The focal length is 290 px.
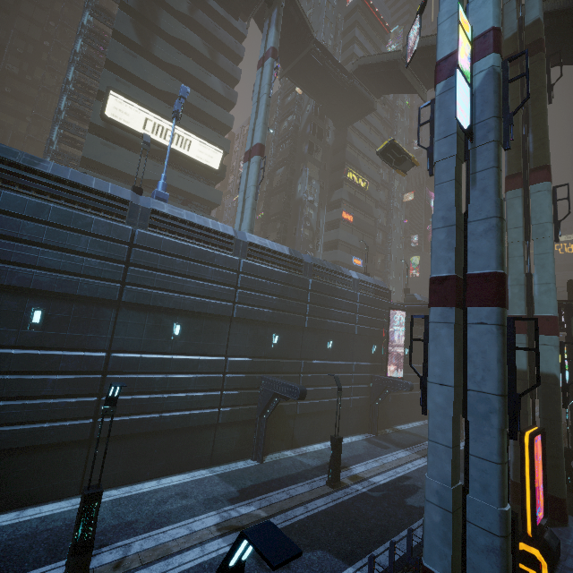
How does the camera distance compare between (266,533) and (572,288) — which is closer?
(266,533)

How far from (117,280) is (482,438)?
597 inches

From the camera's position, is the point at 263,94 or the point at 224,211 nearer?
the point at 263,94

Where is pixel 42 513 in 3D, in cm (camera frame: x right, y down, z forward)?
(-925, 860, 1086)

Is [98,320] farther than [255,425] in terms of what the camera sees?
No

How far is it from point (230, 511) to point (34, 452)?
26.9ft

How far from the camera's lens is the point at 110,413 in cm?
890

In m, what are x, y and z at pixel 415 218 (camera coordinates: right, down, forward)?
(27.29, -14.26, 60.44)

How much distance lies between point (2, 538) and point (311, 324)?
17.1 m

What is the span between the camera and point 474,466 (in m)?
8.30

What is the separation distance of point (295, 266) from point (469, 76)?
45.2 ft

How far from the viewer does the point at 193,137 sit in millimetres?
27578

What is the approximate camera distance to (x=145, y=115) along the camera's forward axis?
24938mm

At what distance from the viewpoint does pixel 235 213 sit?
164 ft

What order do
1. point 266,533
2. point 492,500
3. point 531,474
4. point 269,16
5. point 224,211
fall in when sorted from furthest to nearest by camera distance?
point 224,211 > point 269,16 > point 531,474 > point 492,500 > point 266,533

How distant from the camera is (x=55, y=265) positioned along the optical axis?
1192 cm

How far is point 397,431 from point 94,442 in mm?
24269

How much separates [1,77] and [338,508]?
209 feet

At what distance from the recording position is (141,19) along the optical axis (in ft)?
86.6

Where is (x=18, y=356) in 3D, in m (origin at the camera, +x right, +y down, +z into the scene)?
(-10.32, 2.71, 11.03)

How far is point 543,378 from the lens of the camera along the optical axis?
15.4 m

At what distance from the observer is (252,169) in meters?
22.5

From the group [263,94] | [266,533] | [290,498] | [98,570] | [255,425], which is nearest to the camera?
[266,533]
